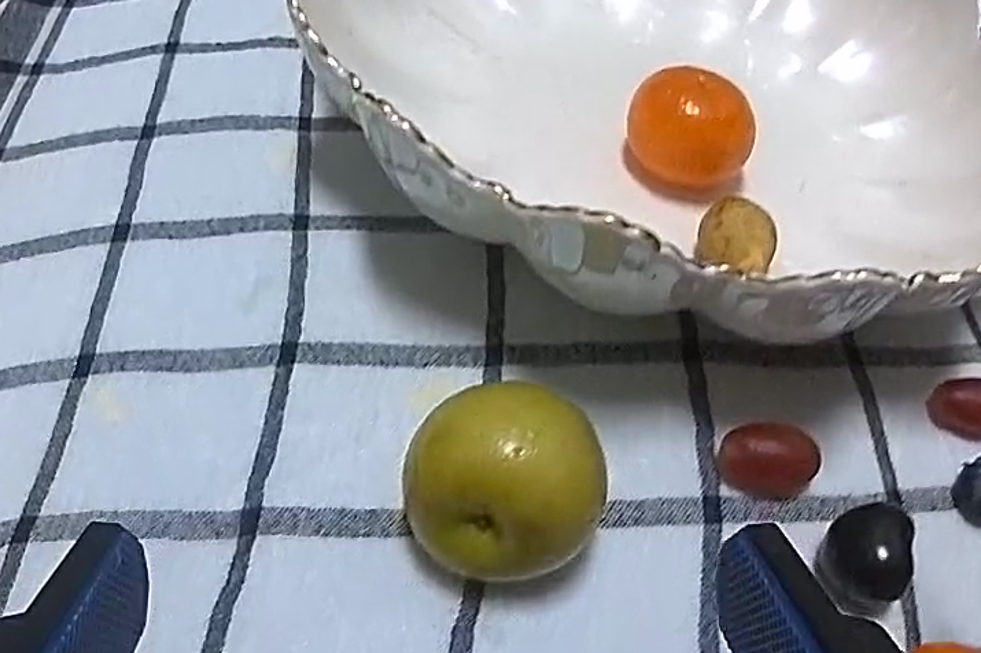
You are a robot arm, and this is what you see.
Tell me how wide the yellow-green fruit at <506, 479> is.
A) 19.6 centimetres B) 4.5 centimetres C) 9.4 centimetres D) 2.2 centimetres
B

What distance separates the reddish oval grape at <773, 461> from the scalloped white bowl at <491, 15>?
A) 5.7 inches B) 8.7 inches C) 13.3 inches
B

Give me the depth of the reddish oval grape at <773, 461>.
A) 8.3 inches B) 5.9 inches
A

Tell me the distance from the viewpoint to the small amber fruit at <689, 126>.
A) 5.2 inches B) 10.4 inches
B

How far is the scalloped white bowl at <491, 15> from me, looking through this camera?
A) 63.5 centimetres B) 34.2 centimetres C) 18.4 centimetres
B

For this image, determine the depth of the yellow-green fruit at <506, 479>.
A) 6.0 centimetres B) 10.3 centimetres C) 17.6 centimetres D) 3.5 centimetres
C

